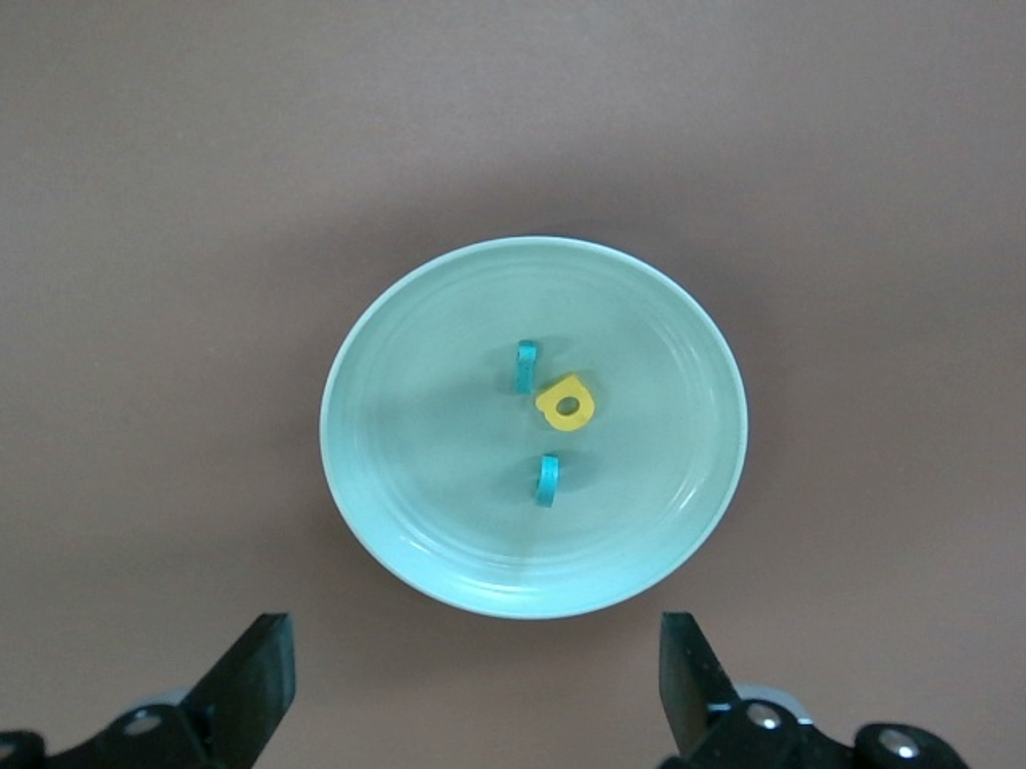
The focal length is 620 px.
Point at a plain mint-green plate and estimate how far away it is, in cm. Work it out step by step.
Pixel: (433, 447)
Opposite edges: (321, 427), (746, 427)
Size in pixels = 746 − 321 = 425 px
True size ≈ 19.5 cm
Distance from the camera = focal length × true size / size in pixels = 620 × 19.5 / 425 = 28.4 cm
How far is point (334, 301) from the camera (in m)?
0.286
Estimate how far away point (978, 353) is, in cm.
30.4
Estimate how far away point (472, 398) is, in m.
0.301
